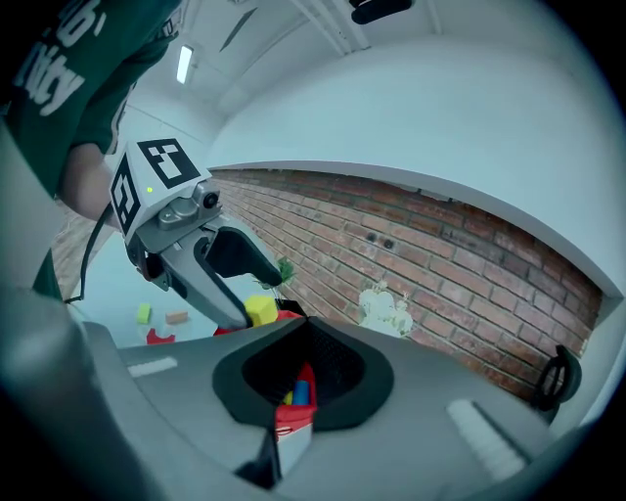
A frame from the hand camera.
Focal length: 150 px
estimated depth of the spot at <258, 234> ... 102.6 centimetres.
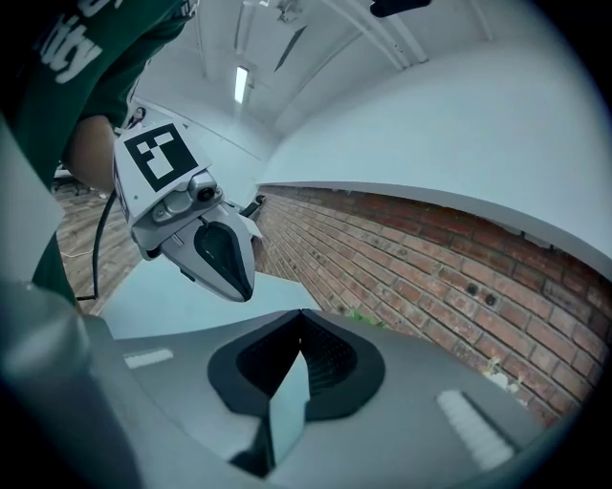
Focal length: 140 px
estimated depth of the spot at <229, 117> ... 314.2 centimetres.
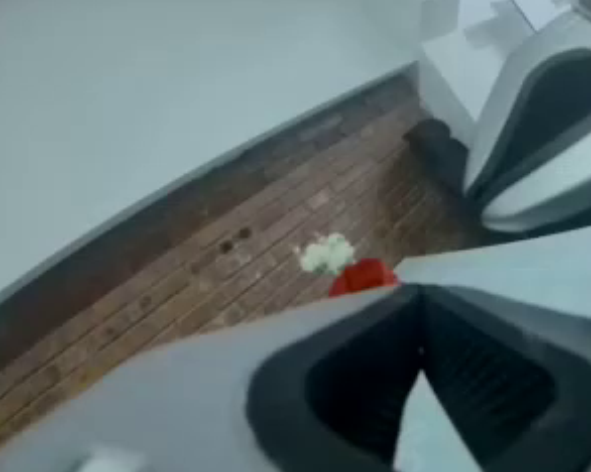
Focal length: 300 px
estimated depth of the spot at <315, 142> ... 120.0 centimetres.
